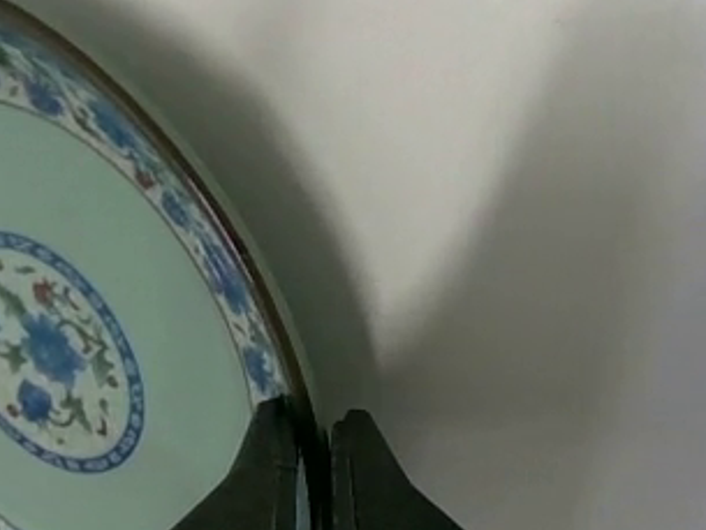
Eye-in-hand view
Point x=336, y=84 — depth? 13 cm.
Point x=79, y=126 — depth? 15 cm.
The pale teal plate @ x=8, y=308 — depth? 18 cm.
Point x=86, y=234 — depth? 16 cm.
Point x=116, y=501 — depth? 18 cm.
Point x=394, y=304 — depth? 14 cm.
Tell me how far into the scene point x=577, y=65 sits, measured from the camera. 12 cm.
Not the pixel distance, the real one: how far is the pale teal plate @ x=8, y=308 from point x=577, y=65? 12 cm.
